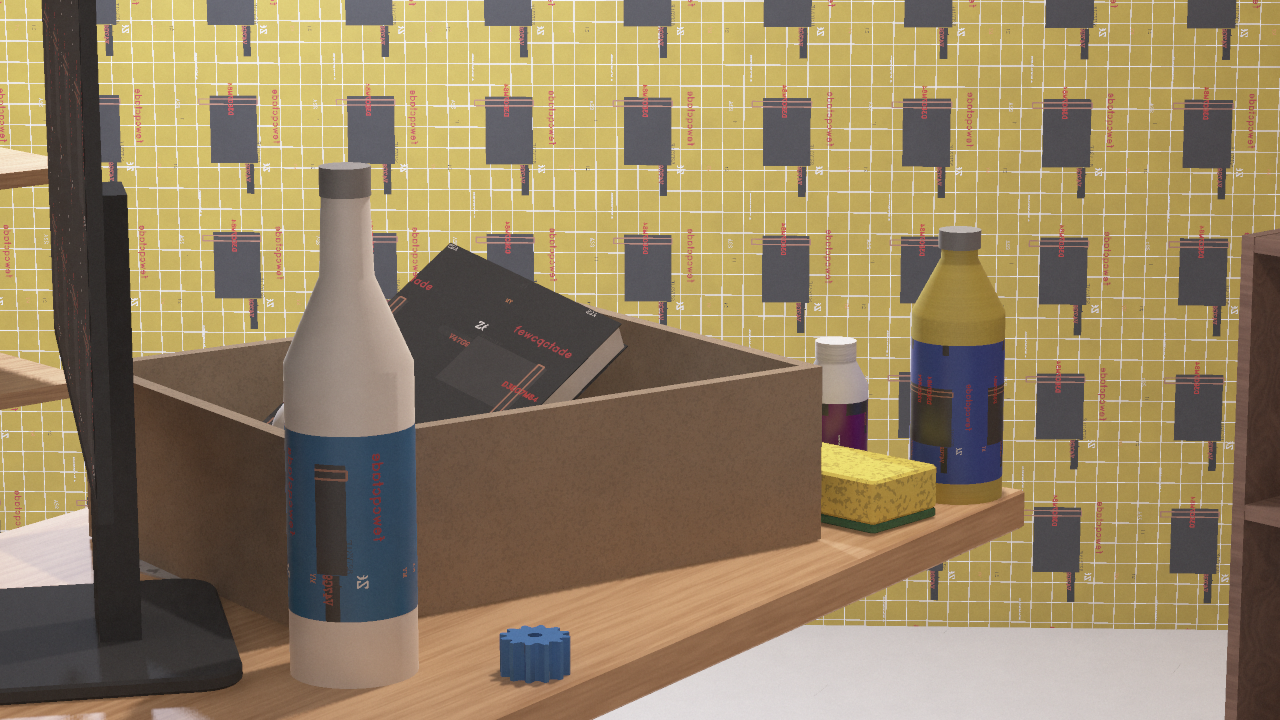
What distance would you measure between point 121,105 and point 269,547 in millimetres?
3125

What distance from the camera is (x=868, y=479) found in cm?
224.9

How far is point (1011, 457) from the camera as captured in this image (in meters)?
5.110

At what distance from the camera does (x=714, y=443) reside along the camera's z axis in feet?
7.115

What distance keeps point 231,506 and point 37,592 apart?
13.5 cm

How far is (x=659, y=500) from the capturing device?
7.053 feet

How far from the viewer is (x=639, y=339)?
236.4 centimetres

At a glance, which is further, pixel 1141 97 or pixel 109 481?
pixel 1141 97

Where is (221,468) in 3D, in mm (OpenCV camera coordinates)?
(-265, 69, 2077)

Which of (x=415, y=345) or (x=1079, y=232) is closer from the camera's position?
(x=415, y=345)

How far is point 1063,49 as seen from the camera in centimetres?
497.9

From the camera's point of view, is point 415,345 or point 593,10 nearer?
point 415,345

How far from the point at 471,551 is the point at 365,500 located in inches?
7.58

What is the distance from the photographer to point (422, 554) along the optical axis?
204.7 centimetres

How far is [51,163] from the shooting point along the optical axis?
211.9 centimetres

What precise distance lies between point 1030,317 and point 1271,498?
1548 millimetres

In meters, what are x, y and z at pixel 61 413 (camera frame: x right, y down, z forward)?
(-0.911, 0.084, 5.171)
